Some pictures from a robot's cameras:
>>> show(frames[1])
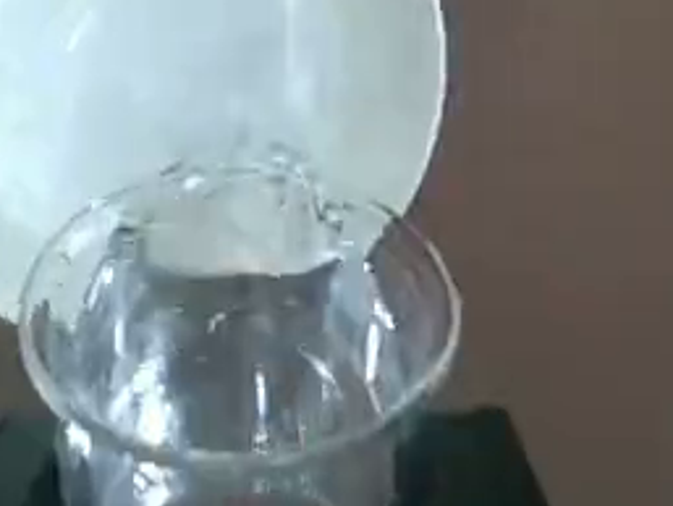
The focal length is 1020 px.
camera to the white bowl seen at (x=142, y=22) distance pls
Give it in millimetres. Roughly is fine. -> 237 millimetres.
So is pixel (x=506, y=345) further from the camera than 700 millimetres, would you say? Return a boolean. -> False
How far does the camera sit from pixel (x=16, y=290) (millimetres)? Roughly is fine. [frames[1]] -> 206 millimetres.
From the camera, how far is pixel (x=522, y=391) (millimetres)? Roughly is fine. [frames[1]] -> 268 millimetres.
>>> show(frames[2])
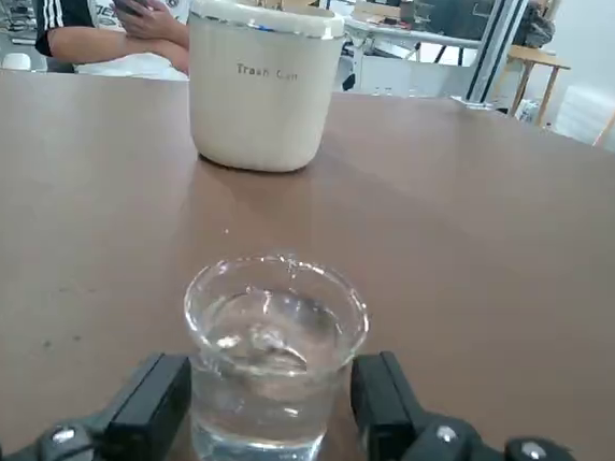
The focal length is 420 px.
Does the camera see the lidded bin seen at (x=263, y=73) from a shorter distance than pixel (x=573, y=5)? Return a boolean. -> True
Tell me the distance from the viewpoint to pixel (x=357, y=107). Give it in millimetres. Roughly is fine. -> 651 millimetres.
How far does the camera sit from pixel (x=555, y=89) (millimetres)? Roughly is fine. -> 3266 millimetres.
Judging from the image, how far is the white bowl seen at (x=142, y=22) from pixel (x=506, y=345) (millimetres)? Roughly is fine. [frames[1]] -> 123 millimetres.
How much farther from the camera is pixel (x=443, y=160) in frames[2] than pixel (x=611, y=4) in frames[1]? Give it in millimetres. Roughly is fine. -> 235 millimetres.
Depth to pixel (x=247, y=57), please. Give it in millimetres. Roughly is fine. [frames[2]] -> 322 millimetres.
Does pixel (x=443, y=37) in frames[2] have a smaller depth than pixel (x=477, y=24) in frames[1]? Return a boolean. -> False
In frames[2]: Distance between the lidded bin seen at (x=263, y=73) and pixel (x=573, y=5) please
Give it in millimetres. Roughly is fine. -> 3860 millimetres.
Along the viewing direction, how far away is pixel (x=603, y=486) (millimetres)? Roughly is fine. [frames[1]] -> 275 millimetres.
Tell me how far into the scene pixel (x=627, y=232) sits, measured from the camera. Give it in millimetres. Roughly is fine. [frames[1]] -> 272 millimetres.
